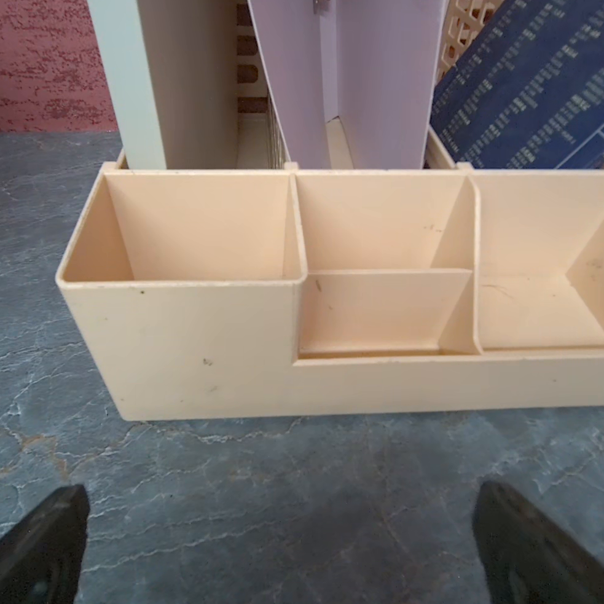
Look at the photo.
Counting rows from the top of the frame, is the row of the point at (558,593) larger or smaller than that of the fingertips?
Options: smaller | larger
larger
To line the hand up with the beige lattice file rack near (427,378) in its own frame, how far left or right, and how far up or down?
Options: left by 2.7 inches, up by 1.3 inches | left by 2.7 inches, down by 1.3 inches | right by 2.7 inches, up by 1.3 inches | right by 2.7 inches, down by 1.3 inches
right by 2.7 inches, down by 1.3 inches
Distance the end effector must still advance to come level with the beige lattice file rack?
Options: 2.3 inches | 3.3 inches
3.3 inches
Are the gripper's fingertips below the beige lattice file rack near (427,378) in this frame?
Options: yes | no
yes
